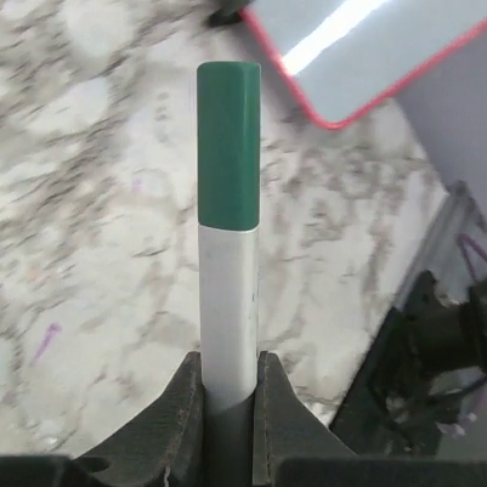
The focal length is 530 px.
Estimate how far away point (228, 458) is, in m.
0.107
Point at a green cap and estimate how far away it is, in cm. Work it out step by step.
Location: (228, 79)
Edge pixels: (228, 62), (228, 230)
Span in the image = 230 - 62 = 168 px
Actual span: about 2.8 cm
Depth = focal length * actual span / span in the image = 530 * 2.8 / 168 = 8.8 cm
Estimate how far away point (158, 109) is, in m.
0.376
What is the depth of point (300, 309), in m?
0.428
